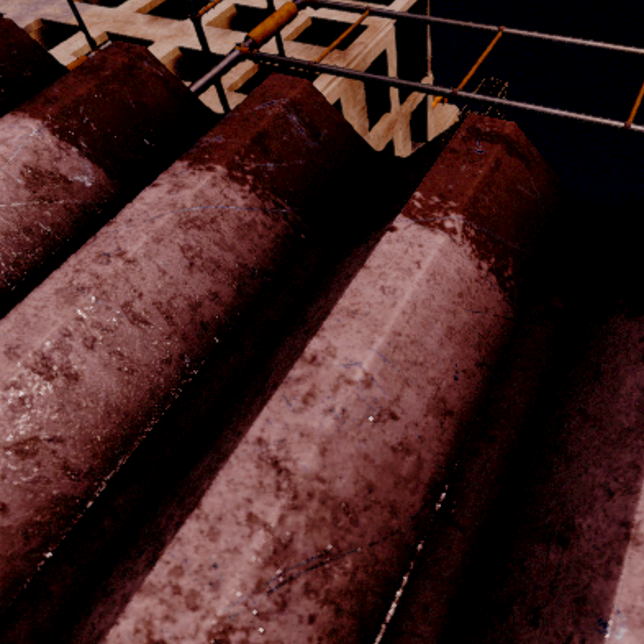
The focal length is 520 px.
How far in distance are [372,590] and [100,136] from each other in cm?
123

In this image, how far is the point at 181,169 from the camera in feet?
3.79

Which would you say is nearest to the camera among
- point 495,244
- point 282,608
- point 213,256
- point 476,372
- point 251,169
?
point 282,608

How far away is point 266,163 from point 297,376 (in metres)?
0.59

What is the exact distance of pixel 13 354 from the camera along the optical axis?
0.91 m

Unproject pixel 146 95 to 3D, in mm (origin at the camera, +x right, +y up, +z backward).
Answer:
(-430, 567, -1497)

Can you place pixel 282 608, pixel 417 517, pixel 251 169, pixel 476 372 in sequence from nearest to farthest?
pixel 282 608 → pixel 417 517 → pixel 476 372 → pixel 251 169

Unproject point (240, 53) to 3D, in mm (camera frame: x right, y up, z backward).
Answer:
(-313, 1097, -2384)

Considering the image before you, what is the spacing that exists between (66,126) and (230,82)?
72.2 ft

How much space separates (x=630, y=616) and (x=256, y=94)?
4.11 ft

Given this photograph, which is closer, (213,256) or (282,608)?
(282,608)

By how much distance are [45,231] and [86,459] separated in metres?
0.62

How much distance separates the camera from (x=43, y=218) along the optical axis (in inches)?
51.3

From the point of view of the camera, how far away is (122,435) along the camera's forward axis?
3.02ft

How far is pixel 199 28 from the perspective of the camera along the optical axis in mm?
2450

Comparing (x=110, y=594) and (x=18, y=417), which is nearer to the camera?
(x=110, y=594)

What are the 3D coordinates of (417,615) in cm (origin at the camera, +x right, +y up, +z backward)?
(13, -40, -67)

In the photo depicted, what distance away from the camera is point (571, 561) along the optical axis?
58cm

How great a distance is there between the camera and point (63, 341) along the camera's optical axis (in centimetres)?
93

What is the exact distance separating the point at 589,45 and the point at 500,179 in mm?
1482

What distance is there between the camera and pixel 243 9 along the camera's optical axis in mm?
25957

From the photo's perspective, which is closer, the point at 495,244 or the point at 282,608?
the point at 282,608

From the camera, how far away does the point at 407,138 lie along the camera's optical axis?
27622mm
